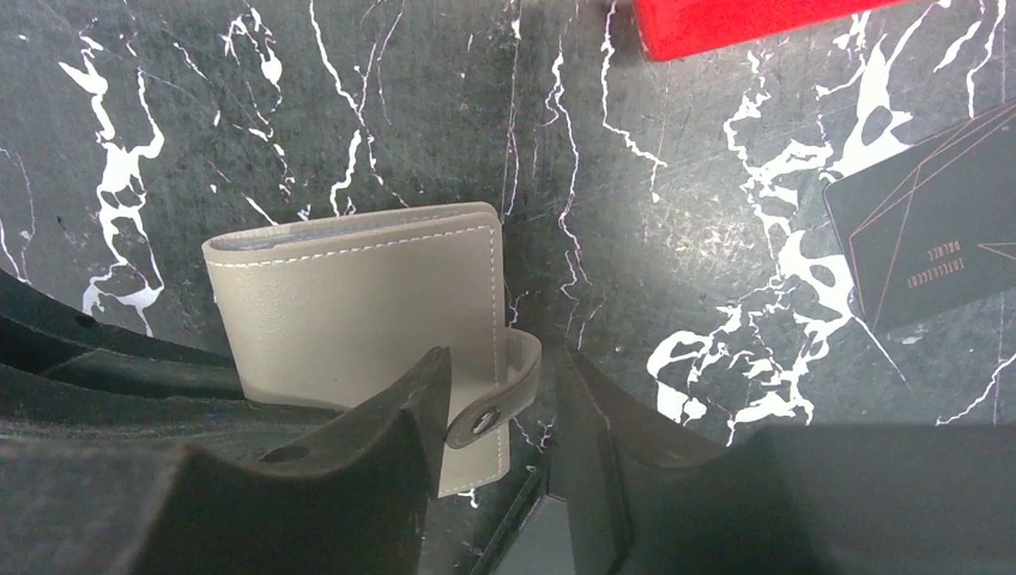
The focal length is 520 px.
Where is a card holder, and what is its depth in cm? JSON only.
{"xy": [350, 290], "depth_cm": 13.5}
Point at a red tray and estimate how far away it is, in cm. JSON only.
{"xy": [685, 26], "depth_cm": 9.7}
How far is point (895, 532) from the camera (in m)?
0.030
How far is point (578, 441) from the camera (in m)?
0.120
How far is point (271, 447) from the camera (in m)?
0.142
